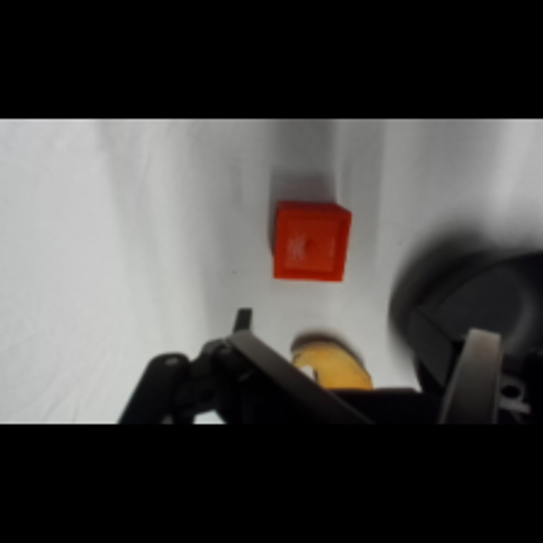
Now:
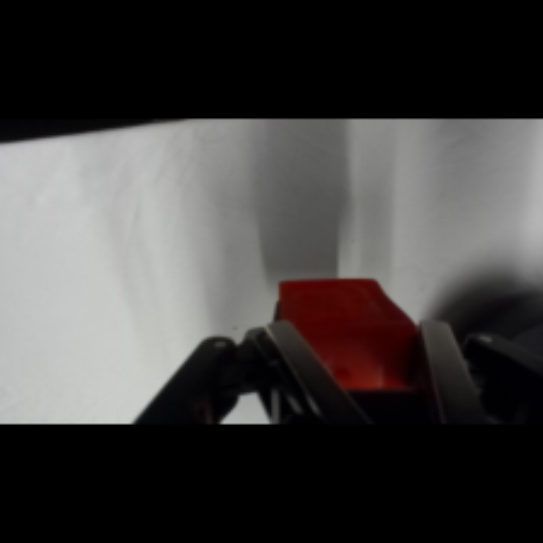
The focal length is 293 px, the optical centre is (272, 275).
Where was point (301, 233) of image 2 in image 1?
[297, 187]
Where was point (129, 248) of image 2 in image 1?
[140, 195]
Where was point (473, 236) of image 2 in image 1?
[448, 195]
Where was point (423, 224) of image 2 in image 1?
[404, 182]
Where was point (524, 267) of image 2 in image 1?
[489, 225]
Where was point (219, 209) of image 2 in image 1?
[224, 161]
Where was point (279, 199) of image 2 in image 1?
[279, 154]
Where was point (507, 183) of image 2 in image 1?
[480, 147]
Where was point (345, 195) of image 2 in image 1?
[337, 152]
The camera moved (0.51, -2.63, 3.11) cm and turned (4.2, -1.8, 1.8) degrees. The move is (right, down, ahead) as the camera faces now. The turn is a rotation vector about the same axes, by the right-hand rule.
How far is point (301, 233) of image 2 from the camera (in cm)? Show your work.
Same point in image 1: (297, 187)
Lens distortion: small
With the camera's turn undone = (297, 187) rotated by (-4.2, 1.8, -1.8) degrees = (303, 209)
Parallax in y = 209 - 233 = -24 px
Pixels from centre = 209 - 275 = -66 px
Depth = (focal length * move down - pixels from centre * move ahead) / parallax = (293 * (-2.63) - (-66) * 3.11) / (-24) = (-770.59 - (-205.26)) / (-24) = -565.33 / (-24) = 23.6 cm
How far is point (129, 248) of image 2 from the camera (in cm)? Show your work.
Same point in image 1: (140, 195)
Lens distortion: small
With the camera's turn undone = (140, 195) rotated by (-4.2, 1.8, -1.8) degrees = (151, 222)
Parallax in y = 222 - 248 = -26 px
Pixels from centre = 222 - 275 = -53 px
Depth = (focal length * move down - pixels from centre * move ahead) / parallax = (293 * (-2.63) - (-53) * 3.11) / (-26) = (-770.59 - (-164.83)) / (-26) = -605.76 / (-26) = 23.3 cm
